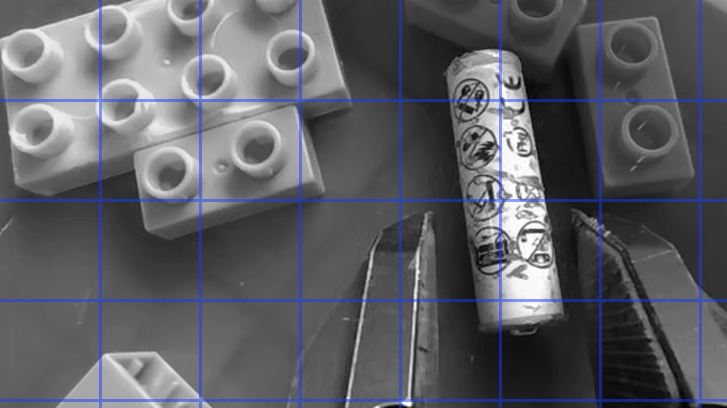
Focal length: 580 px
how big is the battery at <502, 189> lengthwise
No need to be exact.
I'd guess 5 cm.
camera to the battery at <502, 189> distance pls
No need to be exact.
Maybe 10 cm.
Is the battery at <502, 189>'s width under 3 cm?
Yep
